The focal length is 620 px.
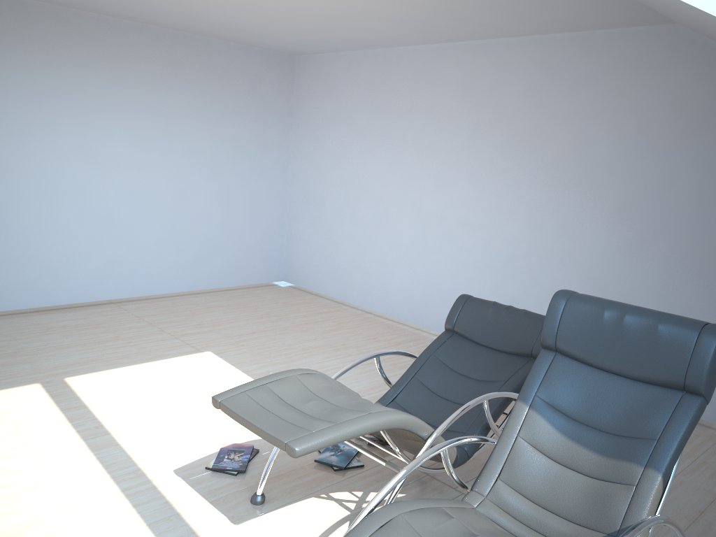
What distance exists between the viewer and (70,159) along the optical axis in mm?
6145

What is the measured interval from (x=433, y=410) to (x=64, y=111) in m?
4.74

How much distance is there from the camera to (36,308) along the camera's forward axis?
618cm

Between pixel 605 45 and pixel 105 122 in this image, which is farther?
pixel 105 122

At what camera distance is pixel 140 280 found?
6.89 meters

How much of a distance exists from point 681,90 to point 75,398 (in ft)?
16.1

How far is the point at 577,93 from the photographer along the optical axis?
519 cm

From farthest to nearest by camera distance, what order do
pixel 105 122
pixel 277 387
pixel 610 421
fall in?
1. pixel 105 122
2. pixel 277 387
3. pixel 610 421

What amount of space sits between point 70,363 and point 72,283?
1.75 meters

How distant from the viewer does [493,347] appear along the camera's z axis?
3.77 metres

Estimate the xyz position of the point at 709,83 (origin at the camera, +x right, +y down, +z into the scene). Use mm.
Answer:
(2541, -1337, 4484)

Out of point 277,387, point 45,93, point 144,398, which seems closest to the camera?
point 277,387

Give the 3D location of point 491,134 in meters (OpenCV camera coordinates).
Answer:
(1.25, -1.26, 5.83)

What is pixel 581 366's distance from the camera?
278cm

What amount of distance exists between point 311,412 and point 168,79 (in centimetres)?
512

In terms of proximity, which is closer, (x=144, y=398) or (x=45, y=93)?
(x=144, y=398)

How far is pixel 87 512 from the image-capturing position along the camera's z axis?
3.00 meters

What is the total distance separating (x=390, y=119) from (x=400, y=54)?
68 centimetres

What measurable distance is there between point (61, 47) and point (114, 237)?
1.92 meters

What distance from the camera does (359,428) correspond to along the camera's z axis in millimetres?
2554

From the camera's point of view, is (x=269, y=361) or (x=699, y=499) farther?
(x=269, y=361)

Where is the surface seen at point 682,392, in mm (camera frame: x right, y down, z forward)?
(1301, 498, 2489)

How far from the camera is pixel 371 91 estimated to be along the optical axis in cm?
689
